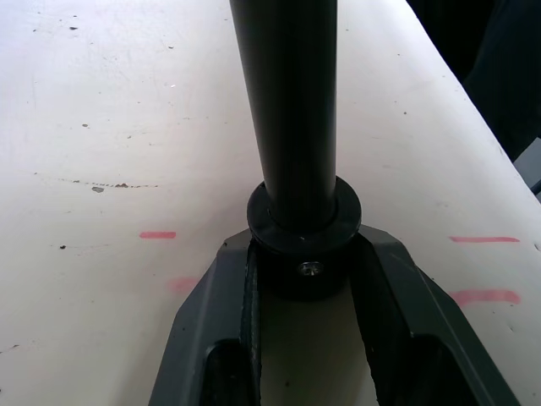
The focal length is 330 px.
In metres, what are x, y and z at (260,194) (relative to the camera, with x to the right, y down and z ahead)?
(-0.002, -0.003, 0.084)

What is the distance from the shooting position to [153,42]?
0.556 ft

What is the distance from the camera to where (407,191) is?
0.392 ft

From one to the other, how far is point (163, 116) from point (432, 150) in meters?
0.110

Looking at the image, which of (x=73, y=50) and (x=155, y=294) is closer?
(x=155, y=294)

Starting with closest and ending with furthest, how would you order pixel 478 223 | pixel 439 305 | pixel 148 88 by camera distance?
pixel 439 305
pixel 478 223
pixel 148 88

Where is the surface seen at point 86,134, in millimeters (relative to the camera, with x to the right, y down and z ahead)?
(-72, -28, 129)

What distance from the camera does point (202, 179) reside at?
0.118 metres

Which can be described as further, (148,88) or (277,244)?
(148,88)

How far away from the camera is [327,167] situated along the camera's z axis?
6.9cm

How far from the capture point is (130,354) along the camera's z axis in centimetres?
8.4

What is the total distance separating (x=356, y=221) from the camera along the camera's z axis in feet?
0.255

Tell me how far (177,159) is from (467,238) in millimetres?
104

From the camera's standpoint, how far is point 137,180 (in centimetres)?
11.7

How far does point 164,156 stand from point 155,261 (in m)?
0.043

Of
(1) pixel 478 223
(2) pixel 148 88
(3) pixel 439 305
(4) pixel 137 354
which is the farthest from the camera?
(2) pixel 148 88

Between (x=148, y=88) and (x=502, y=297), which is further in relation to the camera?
(x=148, y=88)

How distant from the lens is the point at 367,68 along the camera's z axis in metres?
0.165

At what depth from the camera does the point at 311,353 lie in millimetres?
85

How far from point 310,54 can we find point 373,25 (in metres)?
0.163

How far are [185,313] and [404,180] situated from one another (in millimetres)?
93

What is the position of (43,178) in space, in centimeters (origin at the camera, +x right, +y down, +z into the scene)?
(-7.9, -1.0, 11.6)

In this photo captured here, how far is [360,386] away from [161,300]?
0.056 metres
